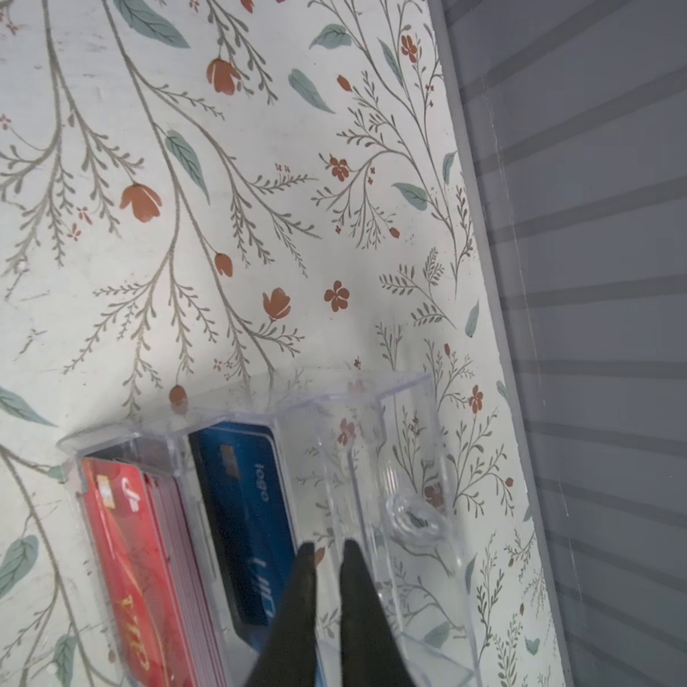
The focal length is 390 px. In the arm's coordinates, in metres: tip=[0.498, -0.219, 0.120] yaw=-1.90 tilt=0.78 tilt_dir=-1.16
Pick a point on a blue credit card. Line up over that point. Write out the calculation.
Blue credit card: at (232, 449)
Going straight down, the gripper lands at: (259, 520)
Error right in the image ≈ -0.003 m
Error up in the image ≈ 0.019 m
Image right, in the arm's axes = (cos(yaw), sin(yaw)) = (cos(-1.90), sin(-1.90)) = (-0.323, -0.946)
Image up, in the arm's axes = (-sin(yaw), cos(yaw)) = (0.946, -0.323)
Move = error right · image right + error up · image up = -0.003 · (-0.323, -0.946) + 0.019 · (0.946, -0.323) = (0.019, -0.003) m
Target = tip + move = (0.498, -0.219) + (0.019, -0.003) = (0.517, -0.222) m
Distance to move = √(0.019² + (-0.003)²) = 0.019 m
Lined up already (within 0.02 m)? 0.019 < 0.02, so yes
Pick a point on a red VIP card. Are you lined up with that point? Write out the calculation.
Red VIP card: at (133, 504)
Going straight down, the gripper lands at: (259, 520)
Error right in the image ≈ -0.031 m
Error up in the image ≈ 0.004 m
Image right, in the arm's axes = (cos(yaw), sin(yaw)) = (cos(-1.90), sin(-1.90)) = (-0.323, -0.946)
Image up, in the arm's axes = (-sin(yaw), cos(yaw)) = (0.946, -0.323)
Move = error right · image right + error up · image up = -0.031 · (-0.323, -0.946) + 0.004 · (0.946, -0.323) = (0.014, 0.028) m
Target = tip + move = (0.498, -0.219) + (0.014, 0.028) = (0.512, -0.191) m
Distance to move = √(0.014² + 0.028²) = 0.031 m
Lined up (within 0.02 m)? 0.031 ≥ 0.02, so no
